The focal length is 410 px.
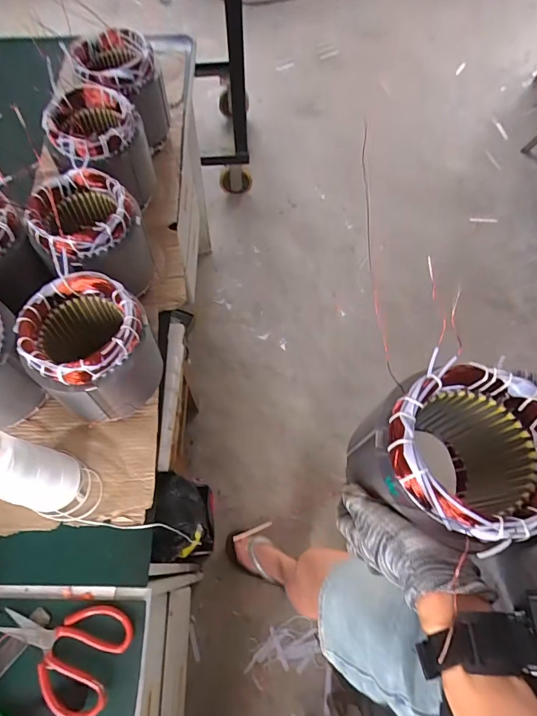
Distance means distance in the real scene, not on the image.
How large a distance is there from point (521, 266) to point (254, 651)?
1632 mm

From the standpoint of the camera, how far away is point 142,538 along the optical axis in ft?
1.69

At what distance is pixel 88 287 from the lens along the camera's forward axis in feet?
1.67

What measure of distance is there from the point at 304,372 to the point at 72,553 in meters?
1.03

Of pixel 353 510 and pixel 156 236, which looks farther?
pixel 156 236

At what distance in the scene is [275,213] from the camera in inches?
66.44

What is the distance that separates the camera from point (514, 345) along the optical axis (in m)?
1.64

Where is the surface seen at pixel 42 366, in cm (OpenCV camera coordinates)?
(-25.5, 1.0, 45.0)

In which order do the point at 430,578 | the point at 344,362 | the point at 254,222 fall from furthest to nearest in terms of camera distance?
1. the point at 254,222
2. the point at 344,362
3. the point at 430,578

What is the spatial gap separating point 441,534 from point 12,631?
49.4cm

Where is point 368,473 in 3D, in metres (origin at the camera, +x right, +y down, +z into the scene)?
(0.089, 0.104, 0.368)

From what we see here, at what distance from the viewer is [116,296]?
1.622 ft

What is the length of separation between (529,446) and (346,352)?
1.12 metres

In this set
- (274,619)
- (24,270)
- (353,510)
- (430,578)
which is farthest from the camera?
(274,619)

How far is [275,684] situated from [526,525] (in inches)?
40.59

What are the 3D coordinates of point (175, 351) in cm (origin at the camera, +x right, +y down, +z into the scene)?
(-21.6, -1.2, 94.3)

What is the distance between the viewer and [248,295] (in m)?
1.56

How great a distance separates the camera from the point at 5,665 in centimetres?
44.6

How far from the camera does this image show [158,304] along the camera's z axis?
2.225ft

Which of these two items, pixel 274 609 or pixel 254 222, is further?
pixel 254 222

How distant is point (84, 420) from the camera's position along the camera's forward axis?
1.892 feet

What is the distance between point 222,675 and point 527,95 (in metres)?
2.81

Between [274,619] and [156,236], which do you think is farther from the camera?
[274,619]
